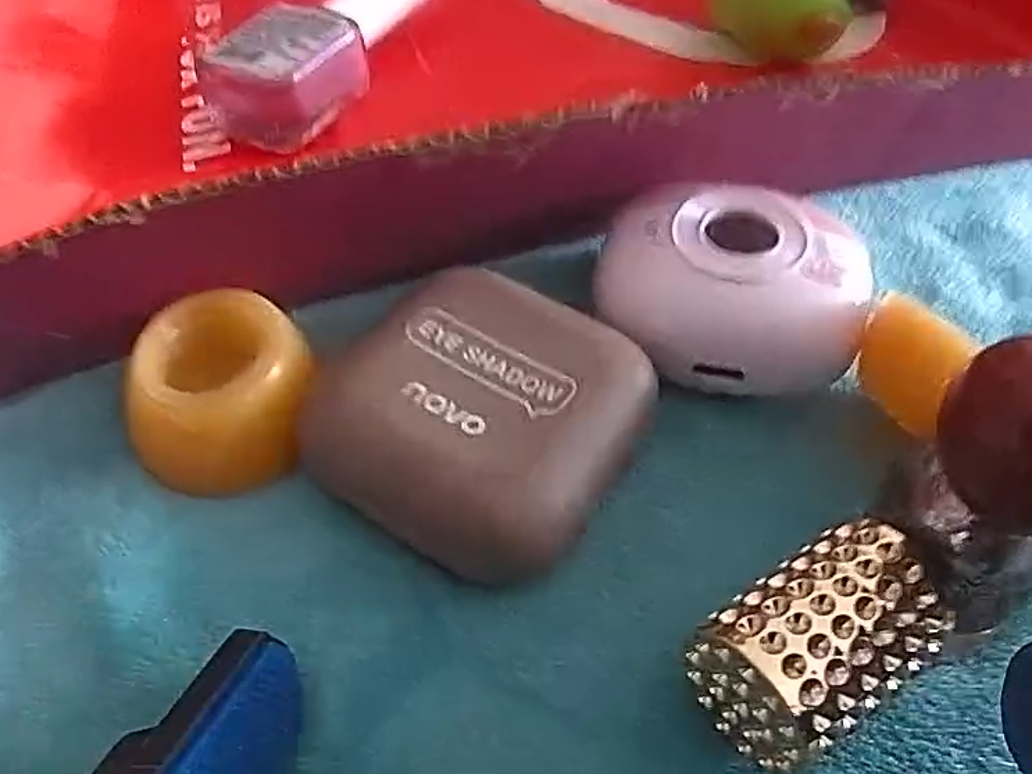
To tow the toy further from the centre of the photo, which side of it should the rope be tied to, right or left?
right
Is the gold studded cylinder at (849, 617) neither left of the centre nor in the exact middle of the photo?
yes
